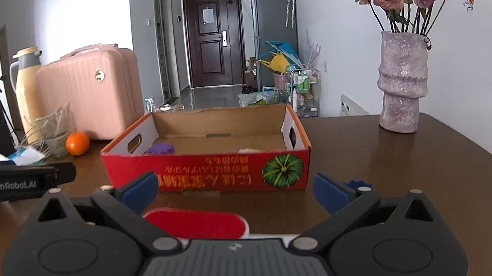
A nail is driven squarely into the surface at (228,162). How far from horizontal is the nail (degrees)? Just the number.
4

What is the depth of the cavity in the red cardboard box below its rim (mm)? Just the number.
68

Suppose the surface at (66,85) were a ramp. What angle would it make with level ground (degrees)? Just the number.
88

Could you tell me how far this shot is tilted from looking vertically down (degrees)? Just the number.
66

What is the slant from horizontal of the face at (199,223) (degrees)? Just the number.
3

